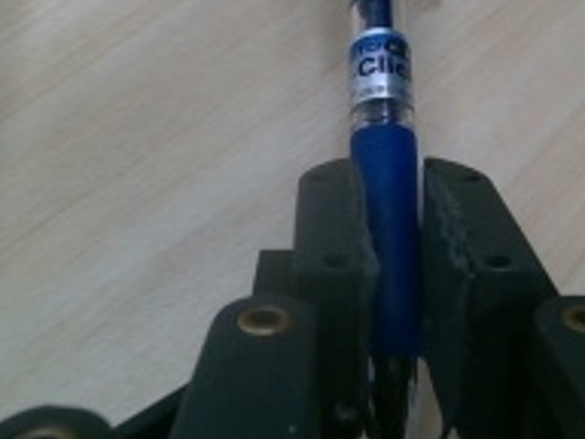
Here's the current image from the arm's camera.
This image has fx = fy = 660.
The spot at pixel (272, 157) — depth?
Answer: 13.5 centimeters
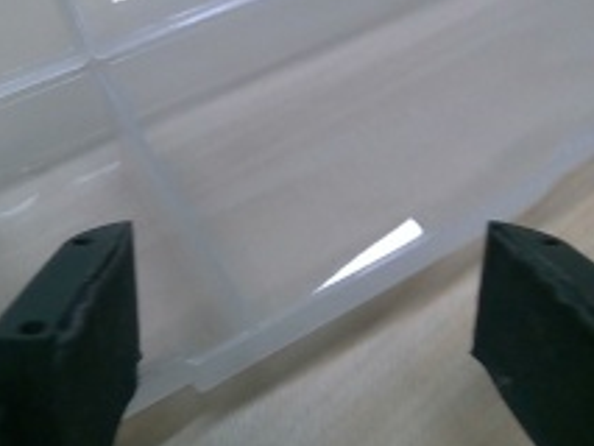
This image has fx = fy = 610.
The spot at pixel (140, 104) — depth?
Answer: 15.0 centimeters
